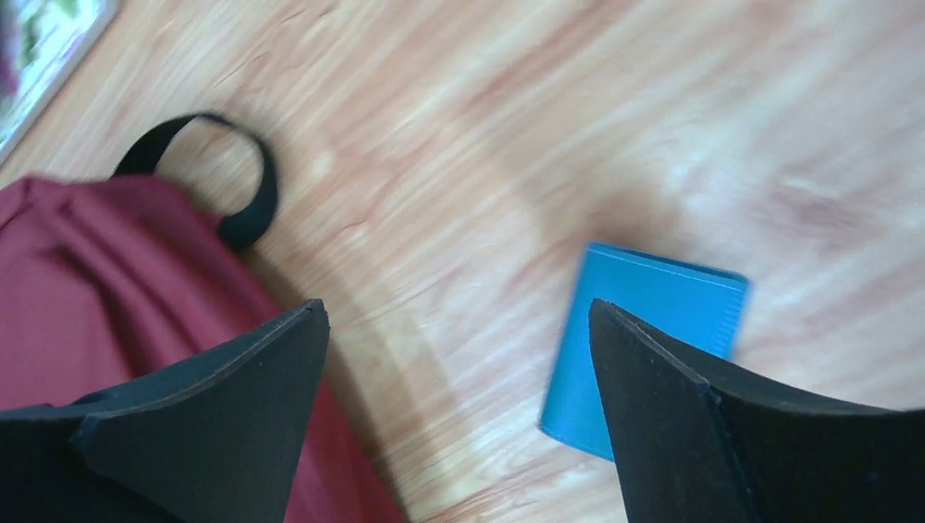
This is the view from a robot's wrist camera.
To look directly at the red fabric located at (130,291), should a person sharing the camera's viewpoint turn right or left?
left
In a sideways sweep starting at the far right edge of the camera view, does the gripper line up with the wallet located at (685,296) after or before its current spot?
before
